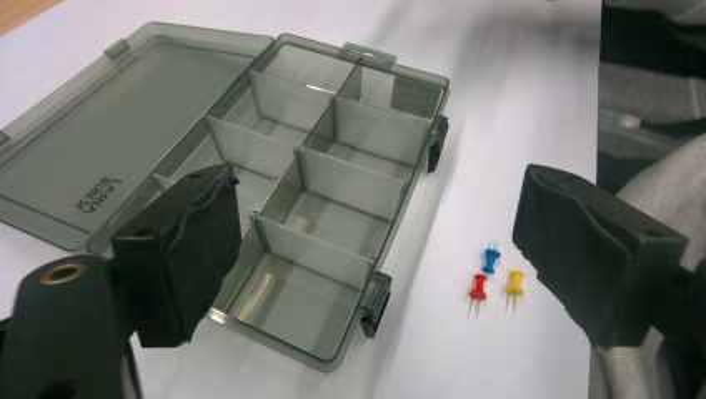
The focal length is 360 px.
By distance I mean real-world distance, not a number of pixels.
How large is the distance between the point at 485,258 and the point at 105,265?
7.82 inches

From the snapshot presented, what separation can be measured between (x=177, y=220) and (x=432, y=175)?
20.3 centimetres

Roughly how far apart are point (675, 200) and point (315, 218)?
0.278 m

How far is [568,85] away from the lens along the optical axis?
1.027 ft

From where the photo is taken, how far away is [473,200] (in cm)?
24.1

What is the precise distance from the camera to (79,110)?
270mm

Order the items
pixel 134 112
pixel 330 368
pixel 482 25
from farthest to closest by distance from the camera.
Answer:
pixel 482 25 > pixel 134 112 > pixel 330 368

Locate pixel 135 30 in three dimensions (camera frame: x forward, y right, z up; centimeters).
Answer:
(33.4, -20.1, 15.7)

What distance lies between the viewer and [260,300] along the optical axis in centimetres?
19.8

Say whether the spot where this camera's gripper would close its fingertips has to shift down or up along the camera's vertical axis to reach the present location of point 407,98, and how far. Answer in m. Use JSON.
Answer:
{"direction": "up", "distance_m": 0.081}

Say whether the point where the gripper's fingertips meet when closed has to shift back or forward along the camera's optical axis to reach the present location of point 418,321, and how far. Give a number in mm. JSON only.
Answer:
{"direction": "forward", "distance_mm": 83}

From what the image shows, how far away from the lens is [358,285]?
19.8cm

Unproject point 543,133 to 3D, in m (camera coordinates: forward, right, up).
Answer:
(0.279, 0.149, 0.050)

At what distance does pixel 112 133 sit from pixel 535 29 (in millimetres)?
394

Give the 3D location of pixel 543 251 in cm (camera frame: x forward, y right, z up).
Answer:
(8.6, 4.6, -1.3)

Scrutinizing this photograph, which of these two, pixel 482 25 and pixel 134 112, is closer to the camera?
pixel 134 112

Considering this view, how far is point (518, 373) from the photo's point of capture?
18.3 cm

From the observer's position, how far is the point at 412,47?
335mm

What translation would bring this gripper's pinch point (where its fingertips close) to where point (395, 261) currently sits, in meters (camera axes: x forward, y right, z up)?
(0.102, 0.016, -0.031)

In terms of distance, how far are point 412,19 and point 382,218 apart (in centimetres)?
24.2

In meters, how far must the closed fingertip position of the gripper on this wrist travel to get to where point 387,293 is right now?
0.074

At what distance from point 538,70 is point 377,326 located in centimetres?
27.7

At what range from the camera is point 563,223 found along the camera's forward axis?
0.079 metres

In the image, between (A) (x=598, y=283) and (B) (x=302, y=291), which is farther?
(B) (x=302, y=291)

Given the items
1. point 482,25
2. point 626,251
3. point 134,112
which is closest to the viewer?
point 626,251

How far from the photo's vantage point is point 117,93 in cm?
28.3

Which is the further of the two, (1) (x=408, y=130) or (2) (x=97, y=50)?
(2) (x=97, y=50)
